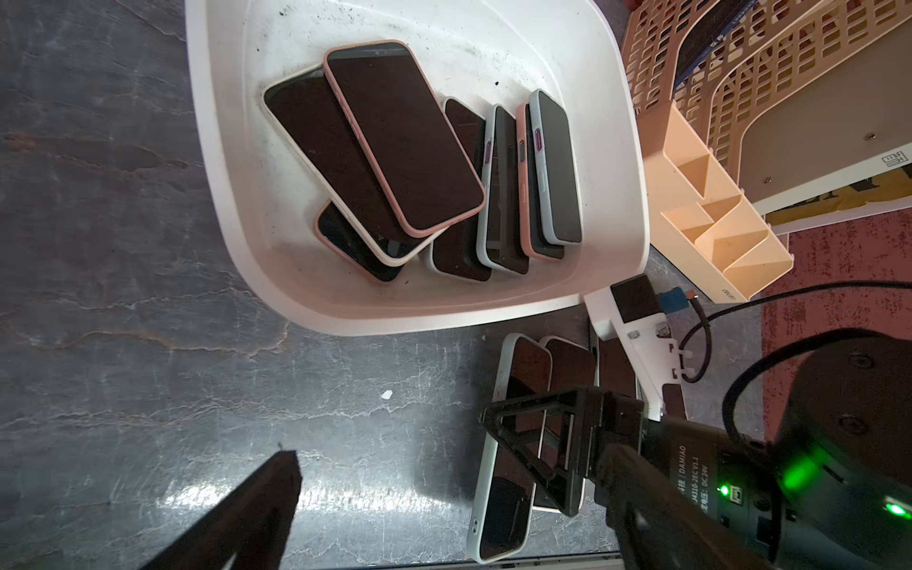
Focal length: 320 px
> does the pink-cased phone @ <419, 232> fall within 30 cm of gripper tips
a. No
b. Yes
b
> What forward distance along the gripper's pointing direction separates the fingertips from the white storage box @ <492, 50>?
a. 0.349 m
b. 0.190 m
a
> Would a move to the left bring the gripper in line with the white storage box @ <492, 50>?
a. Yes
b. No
b
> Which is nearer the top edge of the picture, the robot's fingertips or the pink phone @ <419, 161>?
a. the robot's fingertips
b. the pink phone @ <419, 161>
b
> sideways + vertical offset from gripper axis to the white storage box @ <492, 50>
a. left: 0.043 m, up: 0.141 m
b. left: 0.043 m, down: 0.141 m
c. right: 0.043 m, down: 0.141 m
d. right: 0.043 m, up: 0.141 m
d
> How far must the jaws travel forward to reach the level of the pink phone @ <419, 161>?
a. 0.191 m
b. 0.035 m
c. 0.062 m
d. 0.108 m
a
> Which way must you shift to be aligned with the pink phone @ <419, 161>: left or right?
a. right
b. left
b
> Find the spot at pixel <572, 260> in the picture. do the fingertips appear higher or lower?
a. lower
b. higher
a
